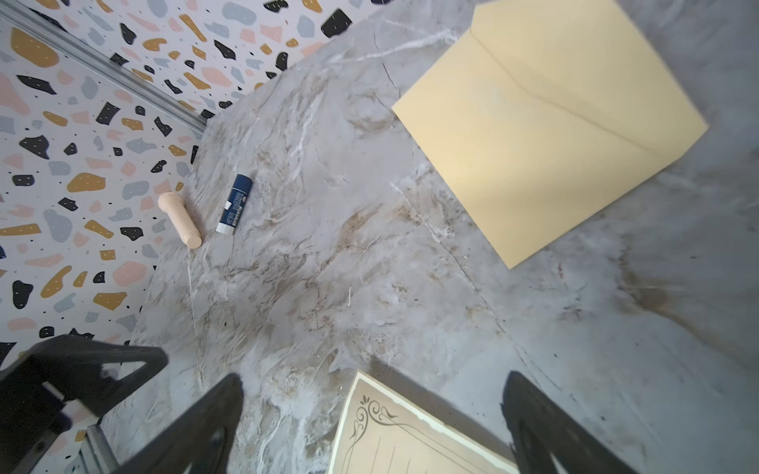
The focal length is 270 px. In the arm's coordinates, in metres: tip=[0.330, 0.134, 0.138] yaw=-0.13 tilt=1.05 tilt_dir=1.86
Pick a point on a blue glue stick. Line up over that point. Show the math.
Blue glue stick: at (243, 183)
Spot straight below the gripper: (472, 377)
Gap right in the picture ≈ -0.328 m
Gap up in the picture ≈ 0.275 m
Picture right, in the arm's axes = (cos(yaw), sin(yaw)) = (cos(-0.13), sin(-0.13)) = (0.992, -0.130)
Picture up, in the arm's axes = (-sin(yaw), cos(yaw)) = (0.130, 0.992)
Move = gap right × picture right + gap up × picture up = -0.328 × (0.992, -0.130) + 0.275 × (0.130, 0.992) = (-0.290, 0.315) m
New position = tip + move = (0.330, 0.134) + (-0.290, 0.315) = (0.040, 0.449) m
Distance to move = √((-0.290)² + 0.315²) = 0.428 m
Lined up already (within 0.02 m)? 0.428 ≥ 0.02, so no
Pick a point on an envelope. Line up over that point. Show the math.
Envelope: at (549, 112)
Spot straight below the gripper: (472, 377)
Gap right in the picture ≈ 0.091 m
Gap up in the picture ≈ 0.172 m
Picture right, in the arm's axes = (cos(yaw), sin(yaw)) = (cos(-0.13), sin(-0.13)) = (0.992, -0.130)
Picture up, in the arm's axes = (-sin(yaw), cos(yaw)) = (0.130, 0.992)
Move = gap right × picture right + gap up × picture up = 0.091 × (0.992, -0.130) + 0.172 × (0.130, 0.992) = (0.113, 0.159) m
New position = tip + move = (0.330, 0.134) + (0.113, 0.159) = (0.443, 0.293) m
Distance to move = √(0.113² + 0.159²) = 0.195 m
Lined up already (within 0.02 m)? 0.195 ≥ 0.02, so no
